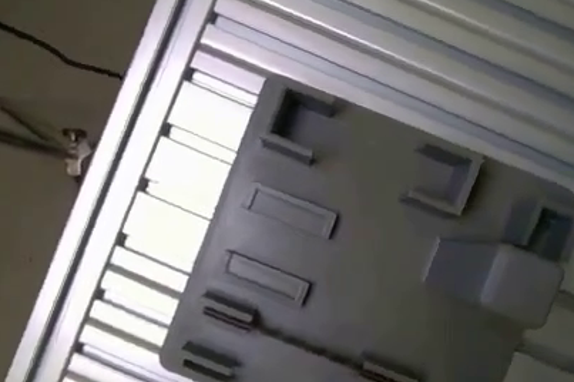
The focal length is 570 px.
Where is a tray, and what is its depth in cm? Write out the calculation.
Position in the image: (385, 267)
Edges: (212, 218), (520, 338)
Span in the image = sqrt((520 - 212)^2 + (338 - 218)^2) = 331 px
True span ≈ 21.6 cm
Distance = focal length * true span / span in the image = 570 * 21.6 / 331 = 37.2 cm
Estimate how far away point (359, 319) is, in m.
0.366
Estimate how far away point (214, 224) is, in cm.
36.5
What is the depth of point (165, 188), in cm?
37.6
